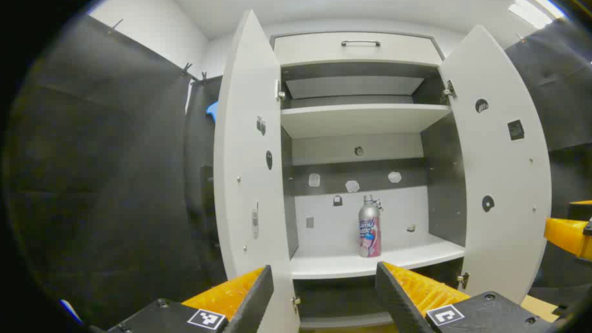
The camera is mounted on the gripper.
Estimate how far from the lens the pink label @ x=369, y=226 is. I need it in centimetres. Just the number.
49.3
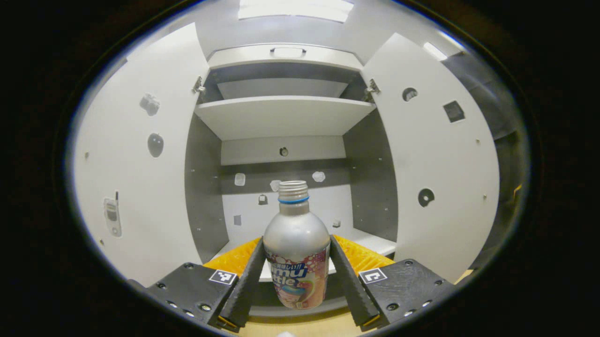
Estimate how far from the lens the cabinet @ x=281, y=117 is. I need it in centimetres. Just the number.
39.7
